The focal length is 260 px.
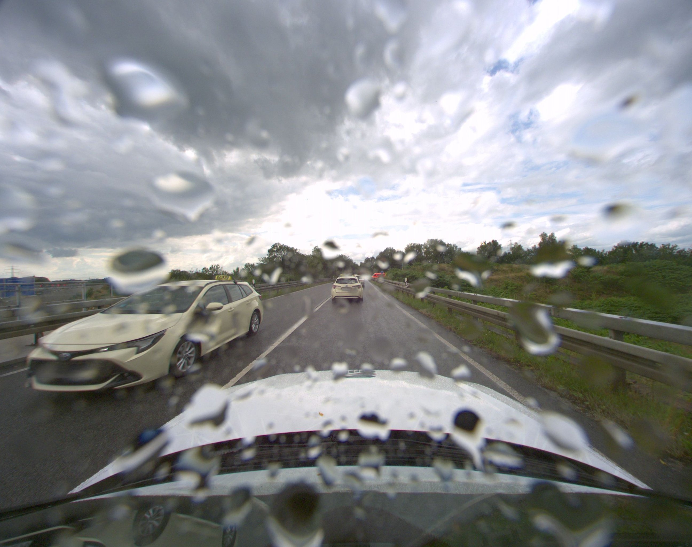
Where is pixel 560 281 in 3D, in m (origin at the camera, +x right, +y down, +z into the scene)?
(52.24, 2.43, 64.46)

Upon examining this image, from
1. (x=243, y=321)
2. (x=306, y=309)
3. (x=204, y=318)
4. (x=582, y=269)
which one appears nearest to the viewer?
(x=204, y=318)

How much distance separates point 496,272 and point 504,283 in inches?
467

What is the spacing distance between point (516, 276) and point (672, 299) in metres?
25.4

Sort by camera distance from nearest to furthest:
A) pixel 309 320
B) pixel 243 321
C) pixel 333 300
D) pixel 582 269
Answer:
pixel 243 321
pixel 309 320
pixel 333 300
pixel 582 269

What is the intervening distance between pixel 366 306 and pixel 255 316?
643 cm

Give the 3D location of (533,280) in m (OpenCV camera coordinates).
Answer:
(45.23, 2.17, 64.16)

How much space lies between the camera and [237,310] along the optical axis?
569cm

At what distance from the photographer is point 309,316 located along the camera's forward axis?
942cm

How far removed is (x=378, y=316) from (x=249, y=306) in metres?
4.70

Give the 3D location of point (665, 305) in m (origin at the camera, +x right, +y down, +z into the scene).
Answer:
(56.20, 5.89, 46.27)

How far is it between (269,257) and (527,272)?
74301 millimetres

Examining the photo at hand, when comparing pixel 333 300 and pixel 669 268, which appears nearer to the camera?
pixel 333 300

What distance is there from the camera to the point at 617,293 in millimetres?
57286

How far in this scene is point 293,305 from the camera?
1274cm

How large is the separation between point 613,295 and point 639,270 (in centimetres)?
1209

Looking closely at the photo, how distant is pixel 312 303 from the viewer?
14.0 meters

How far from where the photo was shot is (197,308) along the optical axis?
488 cm

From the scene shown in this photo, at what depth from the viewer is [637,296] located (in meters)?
51.2

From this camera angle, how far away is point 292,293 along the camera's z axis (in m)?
22.1

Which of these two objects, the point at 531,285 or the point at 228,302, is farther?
the point at 531,285

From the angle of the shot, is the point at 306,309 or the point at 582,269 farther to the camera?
the point at 582,269

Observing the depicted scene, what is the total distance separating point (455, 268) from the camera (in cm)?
7101
